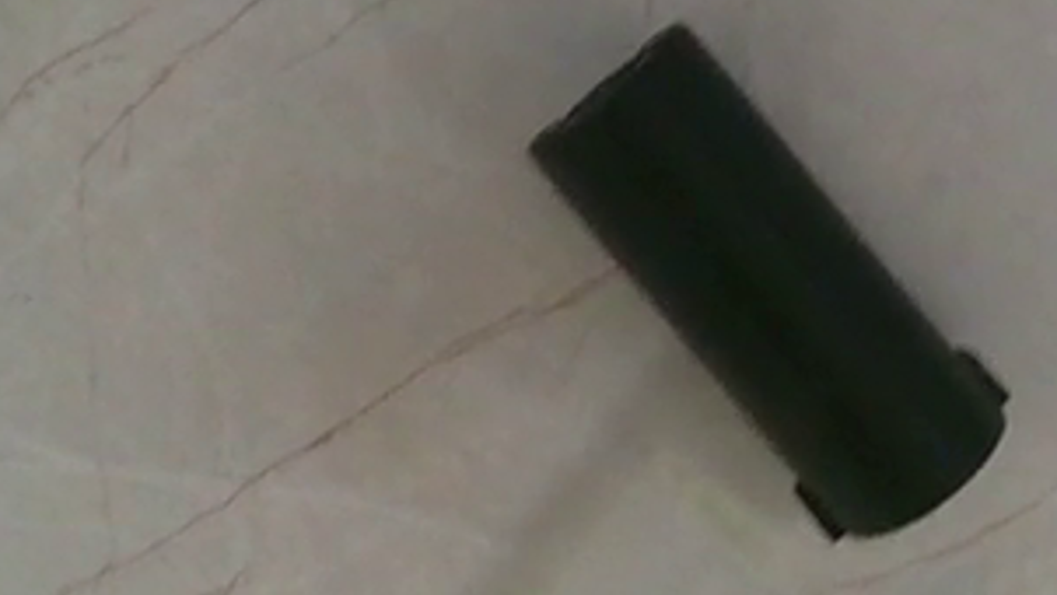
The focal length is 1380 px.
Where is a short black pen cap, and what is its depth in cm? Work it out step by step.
Pixel: (768, 285)
Endpoints: (593, 92), (947, 498)
Apparent size = sqrt((947 - 593)**2 + (498 - 92)**2) = 539 px
Actual size ~ 3.8 cm
Depth = focal length * actual size / apparent size = 1380 * 3.8 / 539 = 9.7 cm
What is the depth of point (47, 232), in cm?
11.1
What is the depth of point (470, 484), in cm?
11.4
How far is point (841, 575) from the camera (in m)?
0.115
